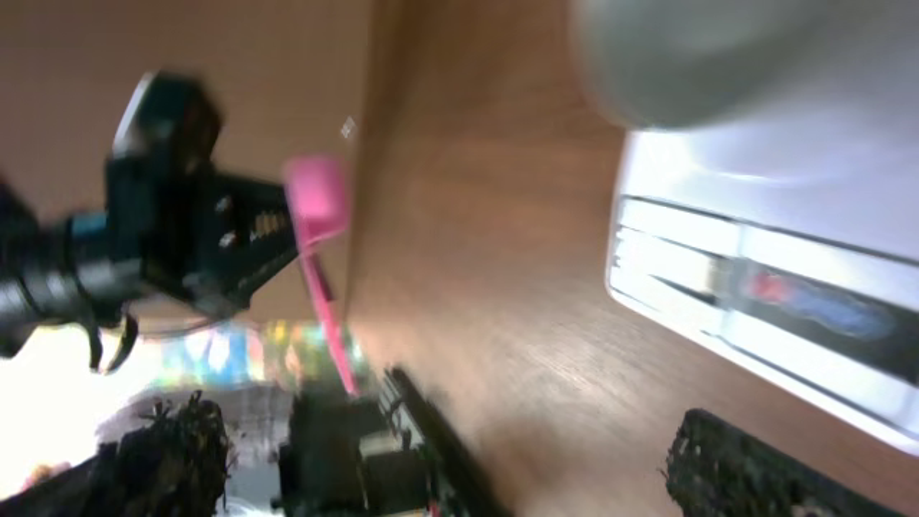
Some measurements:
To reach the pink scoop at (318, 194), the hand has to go left.
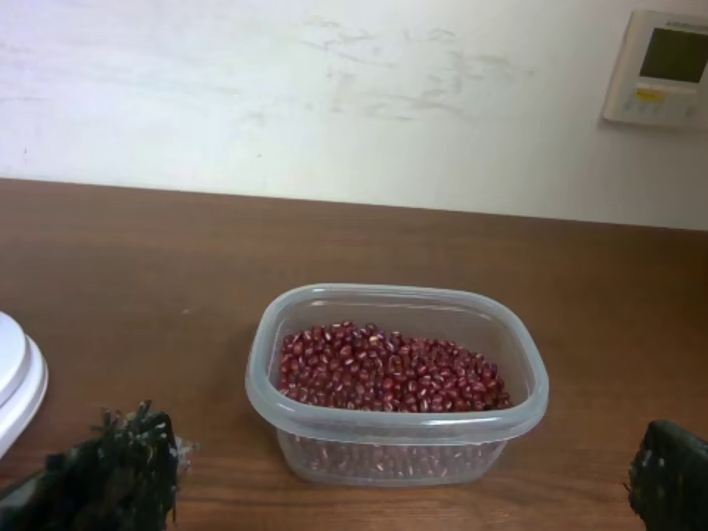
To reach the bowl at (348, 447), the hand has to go left.
